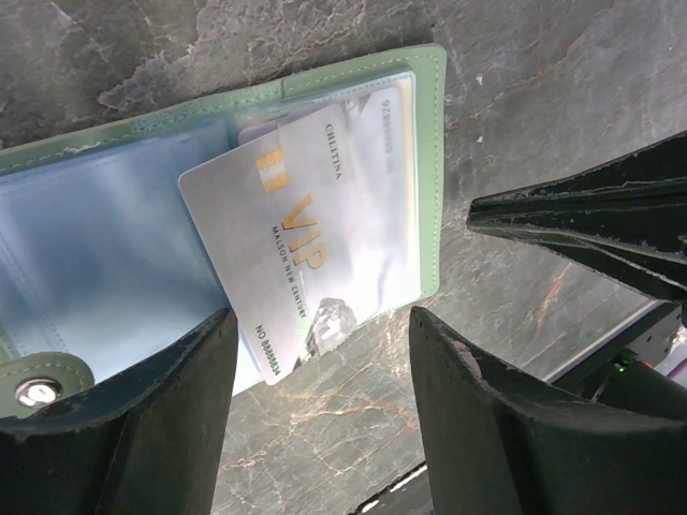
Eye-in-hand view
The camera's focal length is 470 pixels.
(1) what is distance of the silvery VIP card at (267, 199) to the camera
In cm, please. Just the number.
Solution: 13.9
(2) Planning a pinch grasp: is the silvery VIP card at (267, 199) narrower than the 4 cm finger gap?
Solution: no
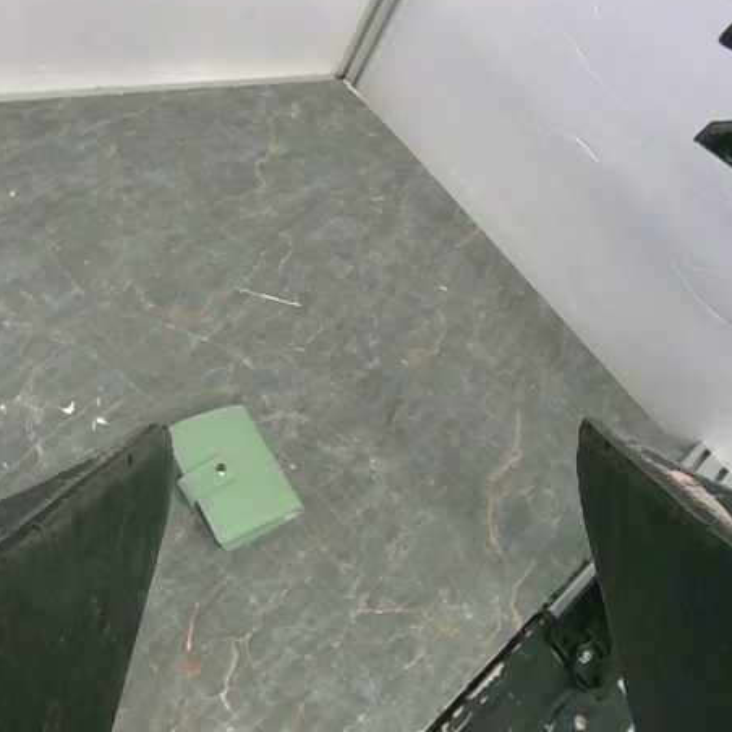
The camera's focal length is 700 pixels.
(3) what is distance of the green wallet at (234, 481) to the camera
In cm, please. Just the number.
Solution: 55.0
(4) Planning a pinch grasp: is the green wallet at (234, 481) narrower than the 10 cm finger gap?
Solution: yes
